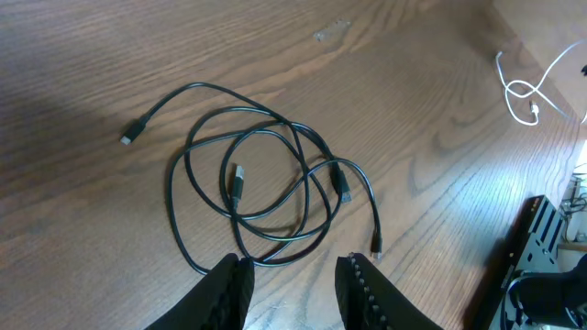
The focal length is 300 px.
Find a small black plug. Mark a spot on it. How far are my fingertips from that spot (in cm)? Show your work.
Where the fingertips would meet: pixel (292, 270), depth ≈ 9.5 cm
Small black plug: pixel (135, 128), depth ≈ 28.7 cm
Ahead = object depth − fingertip depth = 28.7 − 9.5 = 19.2 cm
Right of the fingertips ≈ -15.4 cm
Down from the fingertips ≈ -6.9 cm
Total distance = √(ahead² + right² + down²) = √(19.2² + (-15.4)² + (-6.9)²) = 25.6 cm
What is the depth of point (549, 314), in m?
0.36
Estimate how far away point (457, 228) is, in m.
0.43
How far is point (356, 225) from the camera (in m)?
0.36
